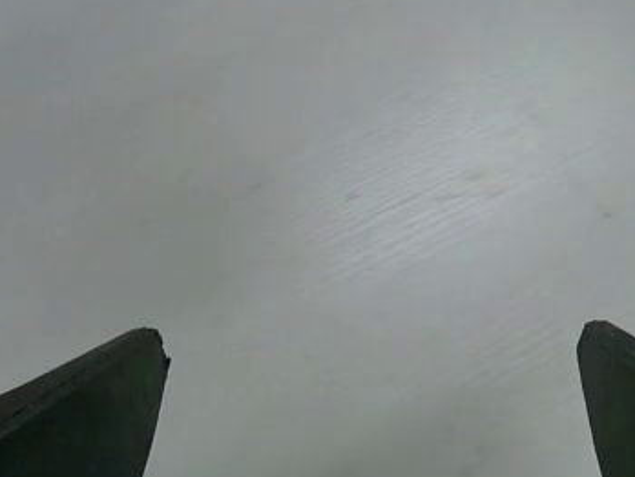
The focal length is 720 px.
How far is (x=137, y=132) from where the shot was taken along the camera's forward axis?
36.4 cm

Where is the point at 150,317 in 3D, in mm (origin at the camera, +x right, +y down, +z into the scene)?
(-79, 38, 354)

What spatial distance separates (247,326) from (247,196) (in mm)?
62

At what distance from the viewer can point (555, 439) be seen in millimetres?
325

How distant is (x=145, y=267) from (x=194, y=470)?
99 mm

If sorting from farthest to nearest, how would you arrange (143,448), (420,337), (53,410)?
(420,337) > (143,448) > (53,410)

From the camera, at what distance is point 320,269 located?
13.66 inches

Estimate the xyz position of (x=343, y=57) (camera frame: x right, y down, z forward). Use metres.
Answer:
(0.014, -0.089, 0.355)

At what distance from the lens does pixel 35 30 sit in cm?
37.4

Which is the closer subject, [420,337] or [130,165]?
[420,337]

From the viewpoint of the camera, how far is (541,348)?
0.33 metres

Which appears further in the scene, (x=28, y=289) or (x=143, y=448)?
(x=28, y=289)

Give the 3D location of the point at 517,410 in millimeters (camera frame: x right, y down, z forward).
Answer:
(94, 80, 329)

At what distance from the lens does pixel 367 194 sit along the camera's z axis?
0.35 meters

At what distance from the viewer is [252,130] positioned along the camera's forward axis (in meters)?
0.36

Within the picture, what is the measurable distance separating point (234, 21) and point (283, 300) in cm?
14.0

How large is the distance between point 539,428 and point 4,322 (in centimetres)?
26.0

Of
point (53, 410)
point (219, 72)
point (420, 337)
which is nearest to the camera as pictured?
point (53, 410)

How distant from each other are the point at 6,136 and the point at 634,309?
0.32 m

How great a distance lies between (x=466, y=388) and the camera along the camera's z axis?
13.11 inches

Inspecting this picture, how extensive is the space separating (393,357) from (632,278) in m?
0.12

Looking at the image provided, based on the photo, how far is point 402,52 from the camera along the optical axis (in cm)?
35.2

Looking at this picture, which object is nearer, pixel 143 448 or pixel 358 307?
pixel 143 448
